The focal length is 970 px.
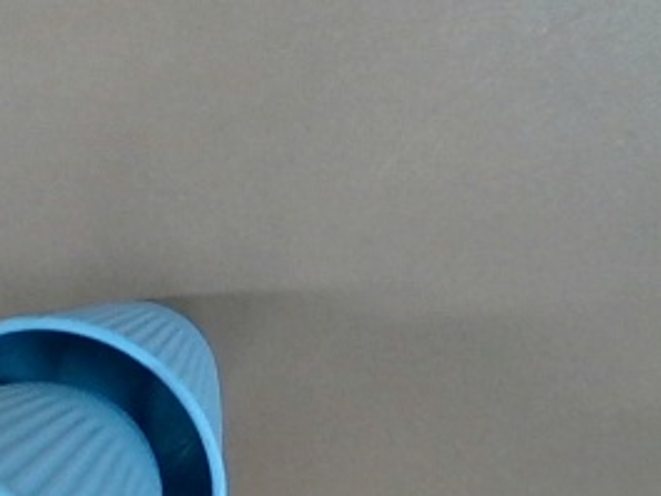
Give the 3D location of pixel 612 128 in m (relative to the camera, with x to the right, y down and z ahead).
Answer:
(0.086, -0.037, 0.314)

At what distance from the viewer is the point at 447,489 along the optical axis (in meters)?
0.328

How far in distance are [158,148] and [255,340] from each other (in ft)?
0.234

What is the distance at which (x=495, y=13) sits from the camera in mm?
310

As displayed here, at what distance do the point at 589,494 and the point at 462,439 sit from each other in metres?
0.045

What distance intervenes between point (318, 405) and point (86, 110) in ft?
0.409

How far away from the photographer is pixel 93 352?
297 millimetres

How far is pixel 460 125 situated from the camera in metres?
0.314

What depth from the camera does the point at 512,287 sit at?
1.049 ft

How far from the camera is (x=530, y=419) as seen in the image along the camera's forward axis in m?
0.325

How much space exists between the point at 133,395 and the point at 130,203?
0.210 feet

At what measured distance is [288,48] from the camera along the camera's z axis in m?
0.311

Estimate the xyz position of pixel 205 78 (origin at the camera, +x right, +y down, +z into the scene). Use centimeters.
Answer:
(-4.1, -5.5, 31.2)

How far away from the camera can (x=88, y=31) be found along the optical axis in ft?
1.017

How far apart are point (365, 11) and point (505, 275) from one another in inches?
3.74

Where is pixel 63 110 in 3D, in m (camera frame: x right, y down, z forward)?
(-0.089, -0.046, 0.313)

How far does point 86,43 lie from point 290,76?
6.8cm

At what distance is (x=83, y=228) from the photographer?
31.7cm
